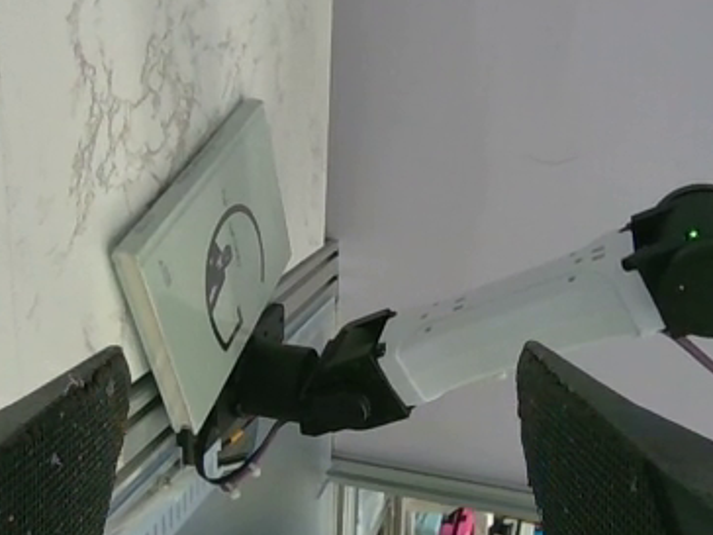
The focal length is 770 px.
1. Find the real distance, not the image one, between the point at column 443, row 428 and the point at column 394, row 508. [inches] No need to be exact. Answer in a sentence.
A straight line from the point at column 443, row 428 to the point at column 394, row 508 would be 22 inches long.
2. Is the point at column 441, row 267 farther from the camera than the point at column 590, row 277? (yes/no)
Yes.
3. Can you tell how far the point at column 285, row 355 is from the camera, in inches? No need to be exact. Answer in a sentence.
From the viewpoint of this photo, the point at column 285, row 355 is 24 inches away.
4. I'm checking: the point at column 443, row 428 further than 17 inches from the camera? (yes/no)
Yes.
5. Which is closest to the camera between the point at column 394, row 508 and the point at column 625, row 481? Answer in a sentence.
Weighing the point at column 394, row 508 against the point at column 625, row 481 for camera distance, the nearer is the point at column 625, row 481.
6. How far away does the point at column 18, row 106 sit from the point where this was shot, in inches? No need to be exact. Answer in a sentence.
From the lens, the point at column 18, row 106 is about 14 inches away.
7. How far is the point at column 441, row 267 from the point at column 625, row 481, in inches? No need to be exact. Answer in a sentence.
A string stretched from the point at column 441, row 267 to the point at column 625, row 481 would measure 32 inches.
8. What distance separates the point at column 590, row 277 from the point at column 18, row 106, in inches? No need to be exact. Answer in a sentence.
The point at column 18, row 106 lies at a distance from the point at column 590, row 277 of about 14 inches.
